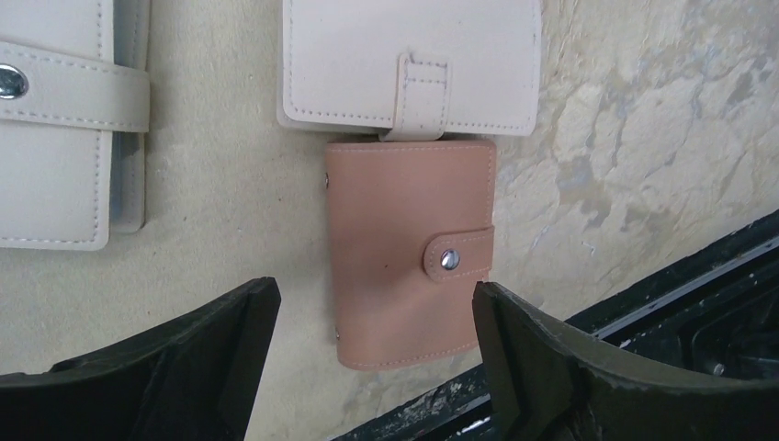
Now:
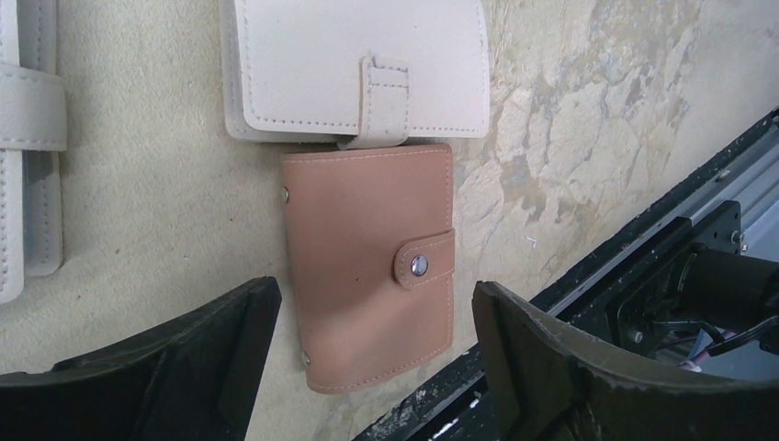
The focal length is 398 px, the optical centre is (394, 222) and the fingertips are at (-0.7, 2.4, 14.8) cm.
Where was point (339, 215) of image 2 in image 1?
[373, 203]
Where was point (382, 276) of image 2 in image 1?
[411, 265]
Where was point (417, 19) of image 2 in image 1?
[462, 15]
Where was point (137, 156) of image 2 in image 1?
[204, 139]
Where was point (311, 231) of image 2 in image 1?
[345, 216]
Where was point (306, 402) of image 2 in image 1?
[337, 374]
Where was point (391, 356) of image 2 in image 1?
[417, 343]
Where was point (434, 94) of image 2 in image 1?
[475, 90]
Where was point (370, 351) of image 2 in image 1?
[396, 336]
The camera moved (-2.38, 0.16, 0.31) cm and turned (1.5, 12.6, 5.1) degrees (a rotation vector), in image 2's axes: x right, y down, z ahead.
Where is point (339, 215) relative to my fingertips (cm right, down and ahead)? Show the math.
Match in image 1: (373, 203)
Lens distortion: small
Corrected for the turn = (373, 203) rotated by (-1.5, -12.6, -5.1) degrees = (282, 219)
Shift in x = 282 − 339 = -57 px
Pixels from centre = 282 − 394 = -112 px
Depth = (focal length × move right − pixels from centre × move ahead) / shift = (398 × (-2.38) − (-112) × 0.31) / (-57) = (-947.24 − (-34.72)) / (-57) = -912.52 / (-57) = 16.0 cm
Right of the camera = (x − centre x) × depth / focal length = (339 − 394) × 16.0 / 398 = -2.2 cm
Down from the camera = (y − centre y) × depth / focal length = (215 − 222) × 16.0 / 398 = -0.3 cm
Offset = (right, down, depth) − fingertips = (-2.2, -0.3, 16.0) − (-0.7, 2.4, 14.8) = (-1.5, -2.7, 1.2) cm
Would closing now pinch that exact spot? no
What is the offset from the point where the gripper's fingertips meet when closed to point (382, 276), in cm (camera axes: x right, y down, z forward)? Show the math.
Match in image 1: (411, 265)
Lens distortion: small
Corrected for the turn = (411, 265) rotated by (-1.5, -12.6, -5.1) degrees = (327, 279)
Shift in x = 327 − 382 = -55 px
Pixels from centre = 327 − 394 = -67 px
Depth = (focal length × move right − pixels from centre × move ahead) / shift = (398 × (-2.38) − (-67) × 0.31) / (-55) = (-947.24 − (-20.77)) / (-55) = -926.47 / (-55) = 16.8 cm
Right of the camera = (x − centre x) × depth / focal length = (382 − 394) × 16.8 / 398 = -0.5 cm
Down from the camera = (y − centre y) × depth / focal length = (276 − 222) × 16.8 / 398 = 2.3 cm
Offset = (right, down, depth) − fingertips = (-0.5, 2.3, 16.8) − (-0.7, 2.4, 14.8) = (0.2, -0.1, 2.0) cm
Would closing now pinch that exact spot? maybe
